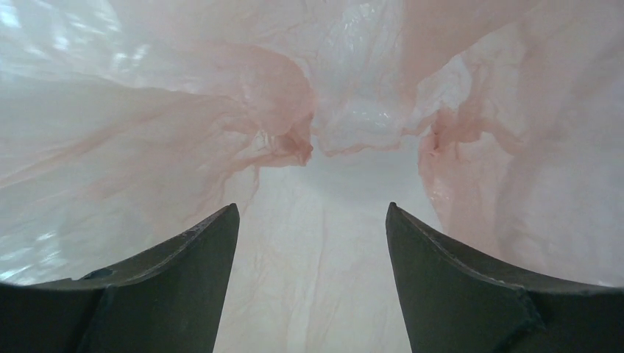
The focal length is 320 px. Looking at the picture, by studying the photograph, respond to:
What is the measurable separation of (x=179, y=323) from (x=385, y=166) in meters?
0.293

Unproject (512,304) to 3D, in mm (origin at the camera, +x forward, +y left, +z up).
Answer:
(56, -35, -23)

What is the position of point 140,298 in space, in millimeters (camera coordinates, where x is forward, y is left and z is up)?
(65, 36, -25)

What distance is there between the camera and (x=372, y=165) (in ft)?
1.151

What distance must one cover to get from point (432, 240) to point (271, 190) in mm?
293

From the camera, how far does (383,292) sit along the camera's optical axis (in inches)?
14.82

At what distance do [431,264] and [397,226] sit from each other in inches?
1.47

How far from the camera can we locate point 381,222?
36.0 centimetres

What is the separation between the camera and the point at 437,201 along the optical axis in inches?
14.06

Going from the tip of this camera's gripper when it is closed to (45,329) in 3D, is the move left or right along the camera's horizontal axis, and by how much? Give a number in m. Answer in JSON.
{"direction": "left", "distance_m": 0.038}

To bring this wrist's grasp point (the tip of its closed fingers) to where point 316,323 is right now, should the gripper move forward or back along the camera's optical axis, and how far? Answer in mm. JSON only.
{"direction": "forward", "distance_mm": 236}

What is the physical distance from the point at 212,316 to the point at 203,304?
1.3cm

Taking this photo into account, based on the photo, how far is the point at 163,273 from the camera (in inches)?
2.96

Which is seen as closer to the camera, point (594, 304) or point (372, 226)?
point (594, 304)

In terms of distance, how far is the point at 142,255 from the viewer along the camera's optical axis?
8.7cm

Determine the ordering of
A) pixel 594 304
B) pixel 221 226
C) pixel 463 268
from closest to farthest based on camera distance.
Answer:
pixel 594 304
pixel 463 268
pixel 221 226

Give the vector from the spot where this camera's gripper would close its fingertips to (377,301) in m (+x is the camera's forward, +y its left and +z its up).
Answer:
(0.229, -0.076, -0.132)

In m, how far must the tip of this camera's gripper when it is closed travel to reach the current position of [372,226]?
0.228

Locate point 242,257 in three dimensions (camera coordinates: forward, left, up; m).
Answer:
(0.387, 0.088, -0.098)

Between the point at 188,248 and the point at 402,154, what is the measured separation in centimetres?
29.2

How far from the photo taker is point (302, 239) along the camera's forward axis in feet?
1.263

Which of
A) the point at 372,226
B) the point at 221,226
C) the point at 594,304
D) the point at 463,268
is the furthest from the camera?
the point at 372,226

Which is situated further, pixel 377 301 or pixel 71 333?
pixel 377 301

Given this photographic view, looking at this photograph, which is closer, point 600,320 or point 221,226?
point 600,320

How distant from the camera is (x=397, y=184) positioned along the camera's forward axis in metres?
0.352

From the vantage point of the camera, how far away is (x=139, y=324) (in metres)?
0.065

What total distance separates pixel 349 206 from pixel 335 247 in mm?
54
